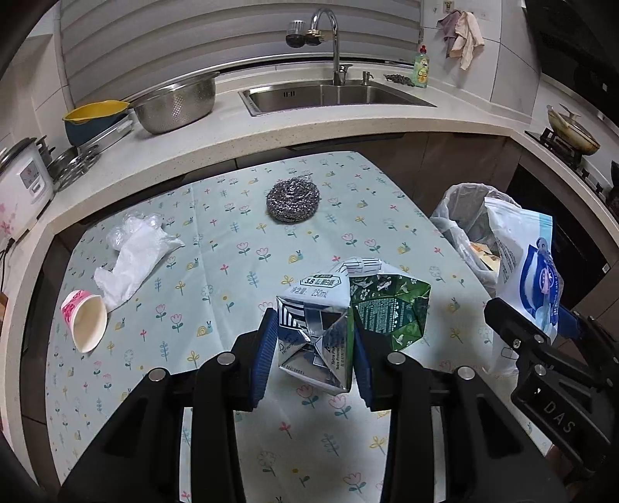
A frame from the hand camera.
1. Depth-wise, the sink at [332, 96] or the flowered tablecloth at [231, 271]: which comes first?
the flowered tablecloth
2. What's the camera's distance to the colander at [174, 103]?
roughly 16.8 in
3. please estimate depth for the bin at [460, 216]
roughly 17.6 in
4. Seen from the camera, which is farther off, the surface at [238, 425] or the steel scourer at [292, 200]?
the steel scourer at [292, 200]
